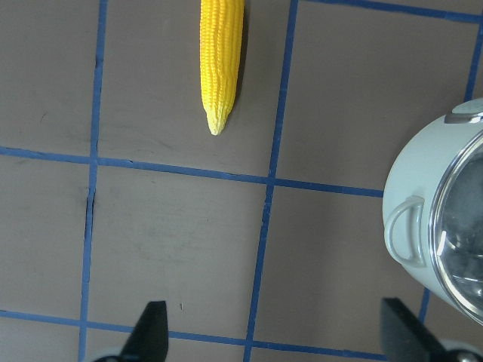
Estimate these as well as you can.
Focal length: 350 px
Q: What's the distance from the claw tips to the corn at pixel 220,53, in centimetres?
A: The corn at pixel 220,53 is 32.3 cm away.
